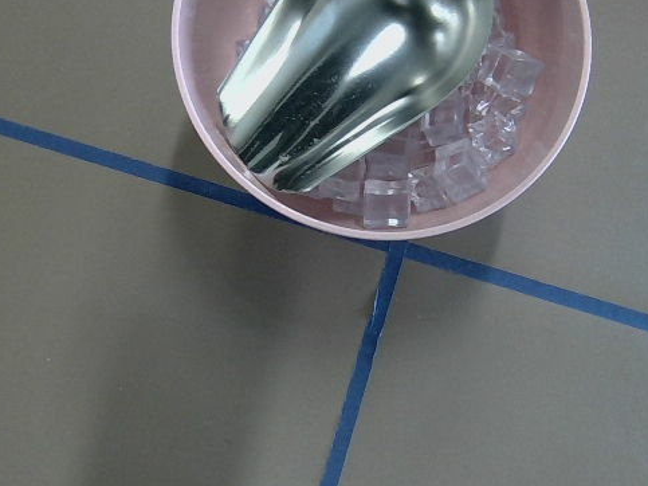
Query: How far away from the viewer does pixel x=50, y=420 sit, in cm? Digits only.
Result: 35.9
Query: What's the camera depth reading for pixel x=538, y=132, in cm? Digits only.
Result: 32.5
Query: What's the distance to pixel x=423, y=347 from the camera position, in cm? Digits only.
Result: 37.4
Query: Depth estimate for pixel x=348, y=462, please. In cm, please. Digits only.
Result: 36.3
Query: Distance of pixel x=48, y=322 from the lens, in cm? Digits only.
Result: 36.6
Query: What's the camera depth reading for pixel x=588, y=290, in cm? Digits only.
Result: 38.3
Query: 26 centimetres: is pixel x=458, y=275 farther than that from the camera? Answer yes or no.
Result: Yes
